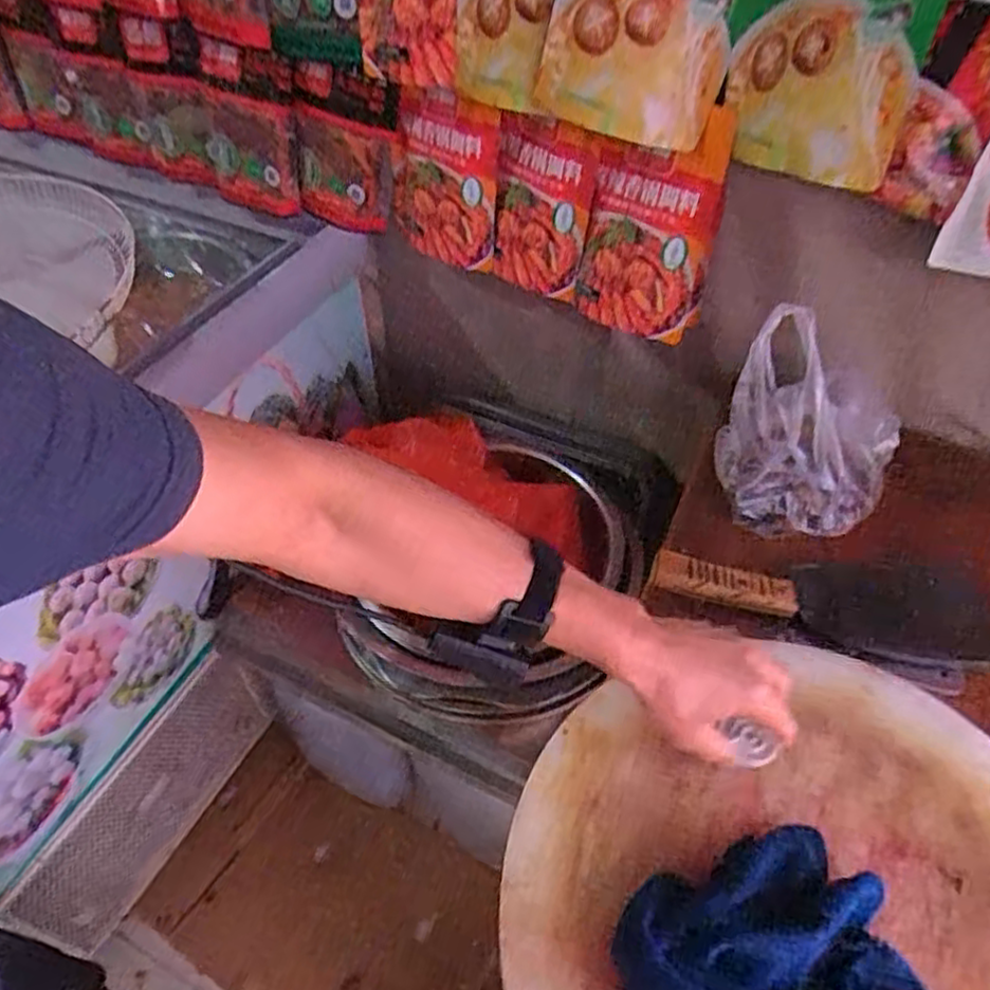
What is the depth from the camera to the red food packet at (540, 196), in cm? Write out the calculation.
Edge pixels: (553, 120), (529, 290)
Physical size parallel to the image plane ≈ 22.3 cm
Size in pixels = √((553 - 529)² + (290 - 120)²) = 172 px
Focal length ≈ 750 px
Distance from the camera = focal length · physical size / size in pixels = 750 · 22.3 / 172 = 97.2 cm
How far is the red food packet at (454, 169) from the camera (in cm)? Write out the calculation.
Edge pixels: (454, 94), (444, 264)
Physical size parallel to the image plane ≈ 23.2 cm
Size in pixels = √((454 - 444)² + (264 - 94)²) = 170 px
Distance from the camera = focal length · physical size / size in pixels = 750 · 23.2 / 170 = 102.4 cm
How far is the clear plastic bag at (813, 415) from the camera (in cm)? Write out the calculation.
Edge pixels: (807, 308), (807, 536)
Physical size parallel to the image plane ≈ 23.2 cm
Size in pixels = 536 - 308 = 228 px
Distance from the camera = focal length · physical size / size in pixels = 750 · 23.2 / 228 = 76.3 cm
